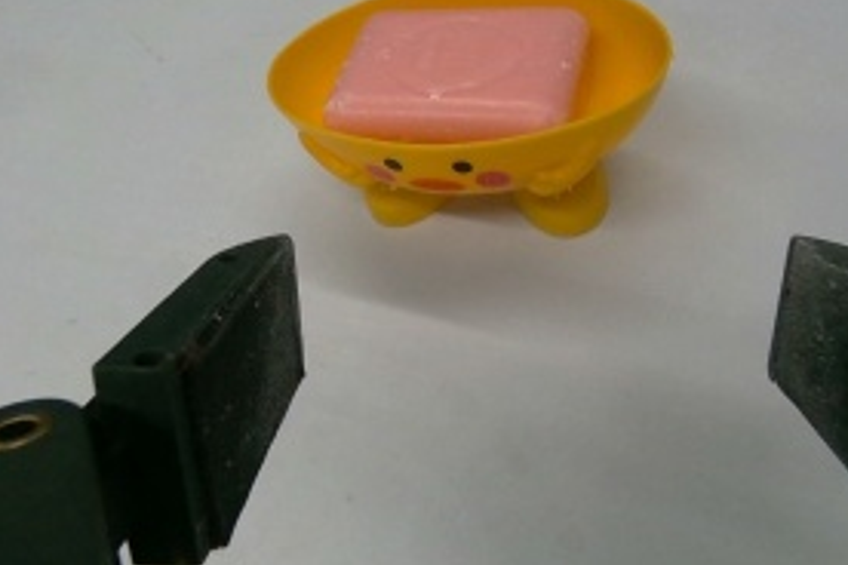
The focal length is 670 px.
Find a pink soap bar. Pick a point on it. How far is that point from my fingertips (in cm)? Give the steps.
Where the fingertips would meet: at (534, 290), depth: about 11.2 cm
Pink soap bar: at (465, 72), depth: about 19.7 cm
Ahead = object depth - fingertip depth = 19.7 - 11.2 = 8.5 cm
Right of the fingertips: about -1.3 cm
Down from the fingertips: about -5.9 cm
Distance = sqrt(ahead^2 + right^2 + down^2) = sqrt(8.5^2 + (-1.3)^2 + (-5.9)^2) = 10.4 cm
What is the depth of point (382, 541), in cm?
18.2
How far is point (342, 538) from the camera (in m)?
0.18
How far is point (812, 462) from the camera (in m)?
0.17
